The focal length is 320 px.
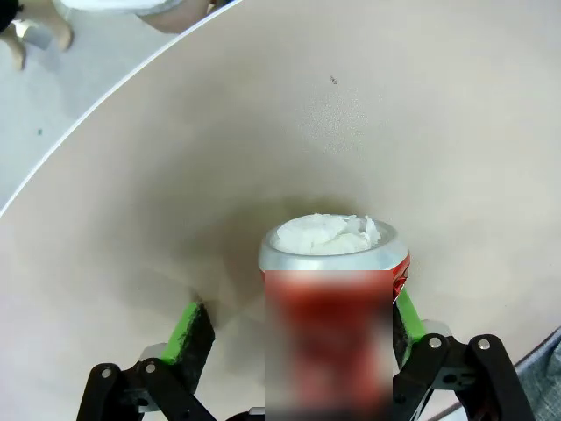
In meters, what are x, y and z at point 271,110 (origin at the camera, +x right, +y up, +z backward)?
(-0.003, 0.039, -0.114)

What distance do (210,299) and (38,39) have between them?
1176 millimetres

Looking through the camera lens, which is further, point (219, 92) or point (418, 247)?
point (418, 247)

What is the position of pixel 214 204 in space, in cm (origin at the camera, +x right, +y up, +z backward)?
(-2.6, 0.4, -12.5)

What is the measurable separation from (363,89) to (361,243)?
0.062 m

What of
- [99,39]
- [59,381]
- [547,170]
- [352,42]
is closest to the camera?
[352,42]

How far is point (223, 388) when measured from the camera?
0.520 feet

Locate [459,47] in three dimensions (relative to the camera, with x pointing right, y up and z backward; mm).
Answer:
(78, 73, -110)

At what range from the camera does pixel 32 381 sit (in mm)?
152

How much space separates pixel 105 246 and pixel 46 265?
0.131 ft

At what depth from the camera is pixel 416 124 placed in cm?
12.0

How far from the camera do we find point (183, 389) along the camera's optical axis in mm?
83

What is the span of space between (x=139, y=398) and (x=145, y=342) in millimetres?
61

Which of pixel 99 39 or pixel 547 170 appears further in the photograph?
pixel 99 39

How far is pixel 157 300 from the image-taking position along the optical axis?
0.136m

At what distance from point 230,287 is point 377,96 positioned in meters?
0.101

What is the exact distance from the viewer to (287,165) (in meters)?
0.121

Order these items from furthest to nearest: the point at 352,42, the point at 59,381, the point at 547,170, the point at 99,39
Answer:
1. the point at 99,39
2. the point at 59,381
3. the point at 547,170
4. the point at 352,42

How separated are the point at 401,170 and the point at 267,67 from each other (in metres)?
0.068

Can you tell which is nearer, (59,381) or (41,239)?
(41,239)

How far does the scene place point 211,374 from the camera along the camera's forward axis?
15.5cm

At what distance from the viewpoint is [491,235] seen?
141mm

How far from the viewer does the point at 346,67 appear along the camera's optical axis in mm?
110
